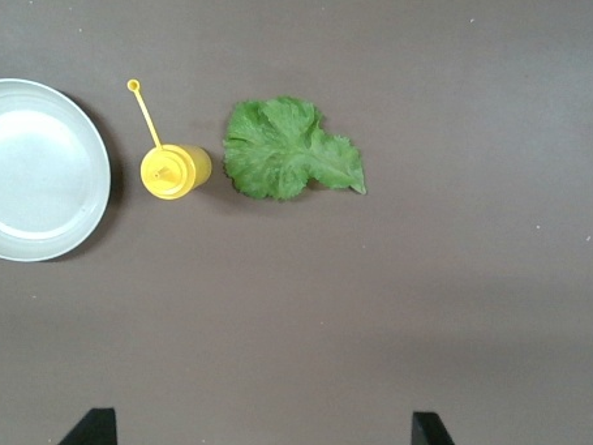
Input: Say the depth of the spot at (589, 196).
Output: 59.3 cm
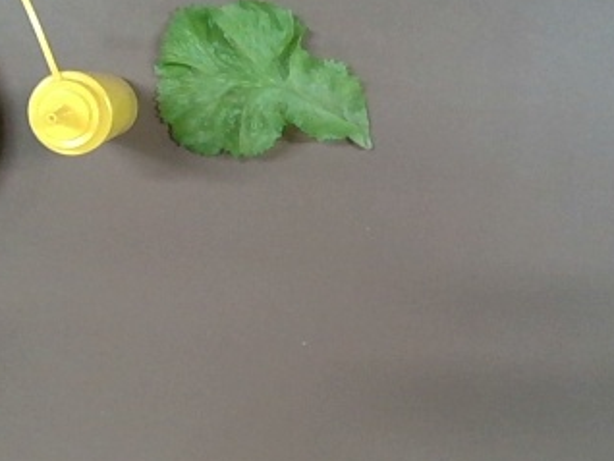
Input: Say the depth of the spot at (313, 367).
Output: 60.5 cm
